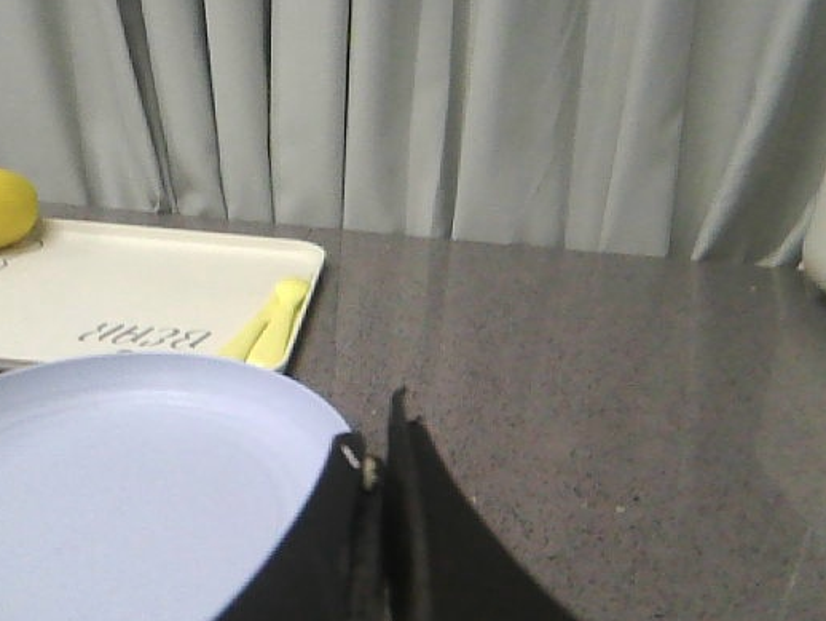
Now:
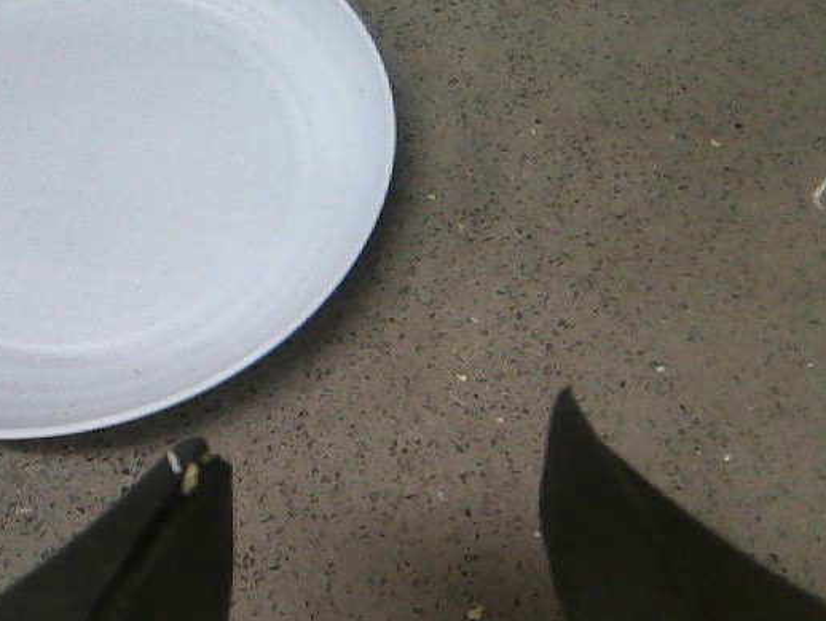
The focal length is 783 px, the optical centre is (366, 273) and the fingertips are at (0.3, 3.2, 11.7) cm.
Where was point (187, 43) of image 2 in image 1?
[201, 440]
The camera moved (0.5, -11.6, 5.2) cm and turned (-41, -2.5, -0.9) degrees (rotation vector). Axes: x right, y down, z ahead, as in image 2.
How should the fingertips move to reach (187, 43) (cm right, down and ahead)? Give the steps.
In image 1: (201, 440)
Lens distortion: small
With the camera's turn undone = (201, 440) rotated by (41, 2.5, 0.9) degrees = (223, -162)
Parallax in y = -162 - 43 = -205 px
Pixels from centre = -162 - 273 = -435 px
Depth = (focal length * move down - pixels from centre * move ahead) / parallax = (783 * (-11.6) - (-435) * 5.2) / (-205) = (-9082.8 - (-2262)) / (-205) = -6820.8 / (-205) = 33.3 cm
Right of the camera = (x - centre x) * depth / focal length = (187 - 366) * 33.3 / 783 = -7.6 cm
Down from the camera = (y - centre y) * depth / focal length = (43 - 273) * 33.3 / 783 = -9.8 cm
Offset = (right, down, depth) - fingertips = (-7.6, -9.8, 33.3) - (0.3, 3.2, 11.7) = (-7.9, -13.0, 21.6) cm
Between the fingers? no
